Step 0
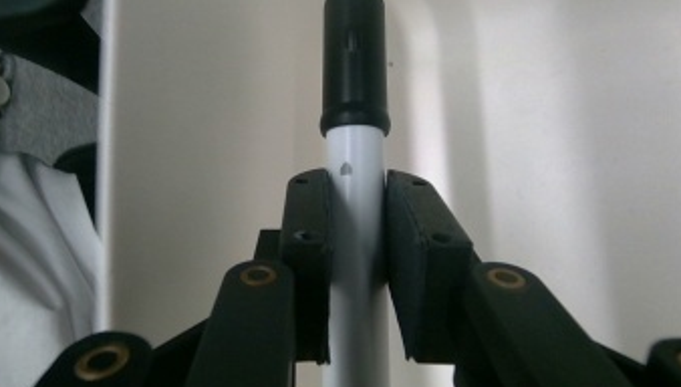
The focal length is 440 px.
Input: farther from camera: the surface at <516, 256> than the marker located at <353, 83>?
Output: Yes.
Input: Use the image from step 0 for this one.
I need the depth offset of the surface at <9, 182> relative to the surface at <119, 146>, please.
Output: by 28.3 cm
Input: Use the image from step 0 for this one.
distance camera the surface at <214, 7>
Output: Around 10.7 cm.
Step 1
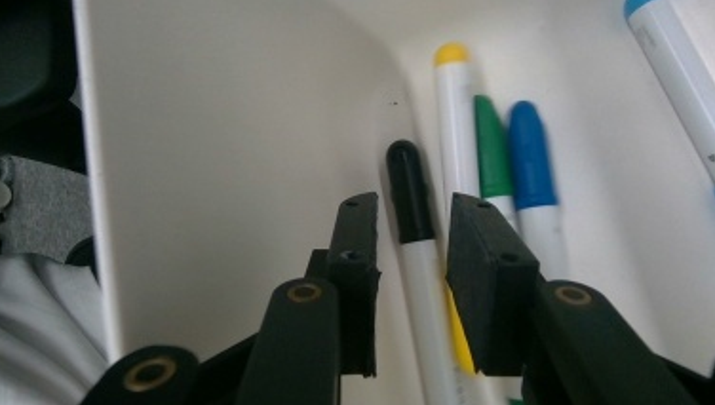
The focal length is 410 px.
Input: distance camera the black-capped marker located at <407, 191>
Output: I'd say 18.2 cm.
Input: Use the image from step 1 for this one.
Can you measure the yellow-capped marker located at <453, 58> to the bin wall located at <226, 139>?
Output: It's about 12.7 cm.
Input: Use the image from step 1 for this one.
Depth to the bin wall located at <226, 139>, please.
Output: 10.1 cm, roughly.
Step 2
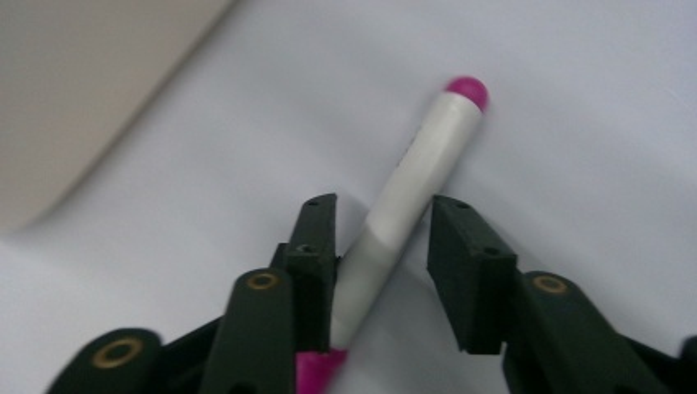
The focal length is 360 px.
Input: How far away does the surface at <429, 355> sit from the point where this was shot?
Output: About 10.8 cm.
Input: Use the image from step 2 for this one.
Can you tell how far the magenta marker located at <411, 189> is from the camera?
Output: About 10.7 cm from the camera.
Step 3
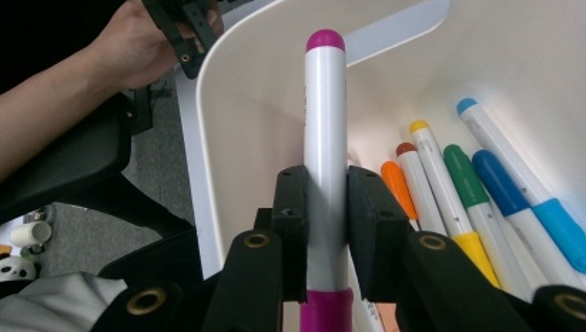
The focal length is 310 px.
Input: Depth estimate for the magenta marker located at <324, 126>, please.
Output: Estimated at 10.5 cm.
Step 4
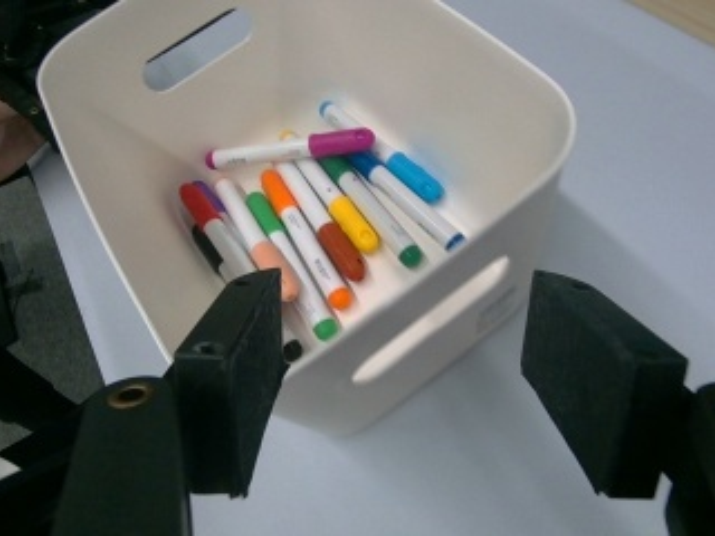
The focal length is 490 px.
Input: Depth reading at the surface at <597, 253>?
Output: Around 30.6 cm.
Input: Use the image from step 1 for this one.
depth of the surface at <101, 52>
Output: Roughly 7.1 cm.
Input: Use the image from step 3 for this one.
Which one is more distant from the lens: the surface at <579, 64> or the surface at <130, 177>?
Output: The surface at <130, 177> is farther.
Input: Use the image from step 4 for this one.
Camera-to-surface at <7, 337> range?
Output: It's roughly 122.0 cm from the lens.
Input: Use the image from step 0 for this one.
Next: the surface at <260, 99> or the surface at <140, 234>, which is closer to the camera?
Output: That's the surface at <140, 234>.
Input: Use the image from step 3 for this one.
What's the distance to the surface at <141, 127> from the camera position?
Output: That's 122.9 cm.
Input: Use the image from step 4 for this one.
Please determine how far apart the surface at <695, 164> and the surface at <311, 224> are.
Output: Just about 25.9 cm.
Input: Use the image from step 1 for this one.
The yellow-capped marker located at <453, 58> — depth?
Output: 18.8 cm, roughly.
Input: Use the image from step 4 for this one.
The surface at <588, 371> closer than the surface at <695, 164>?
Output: Yes.
